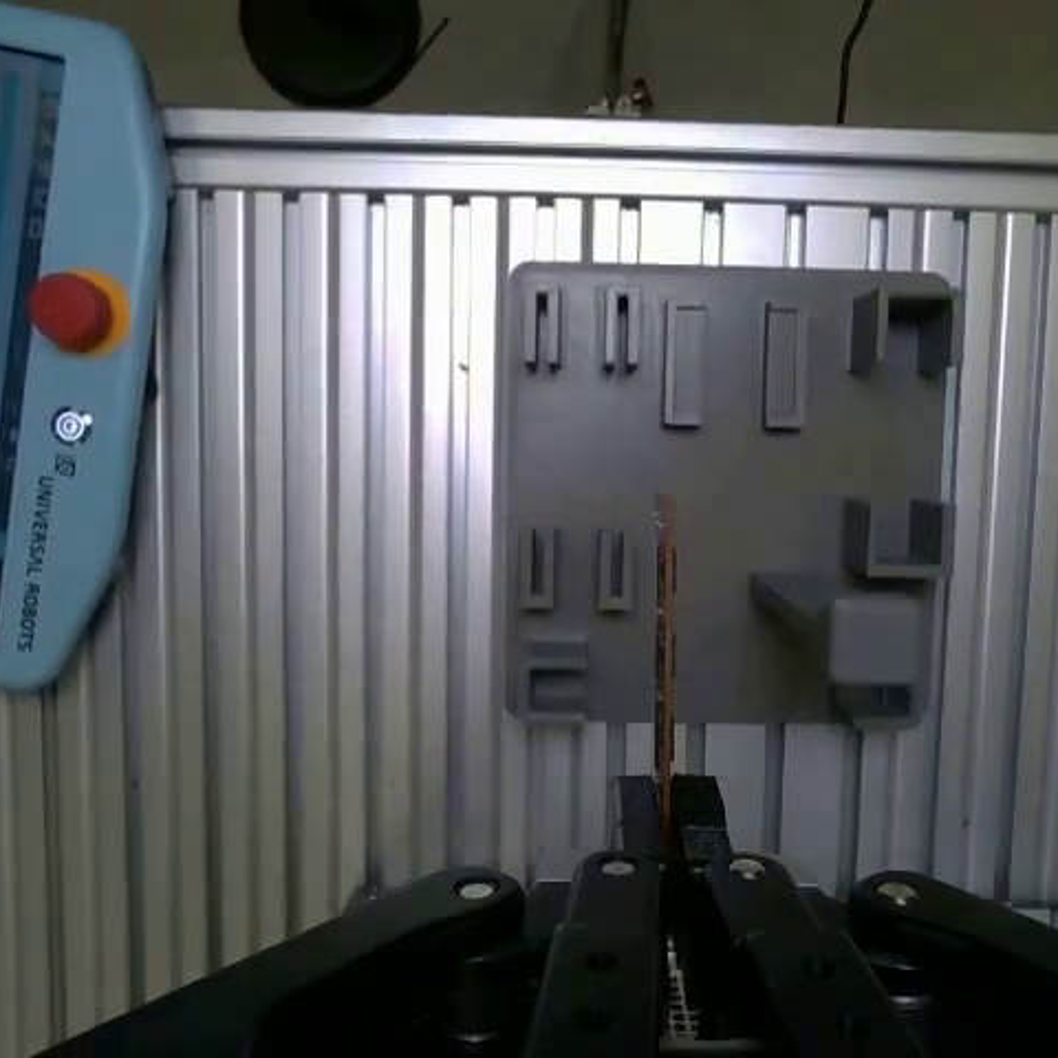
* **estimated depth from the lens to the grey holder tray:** 40.1 cm.
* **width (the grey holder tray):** 21.0 cm.
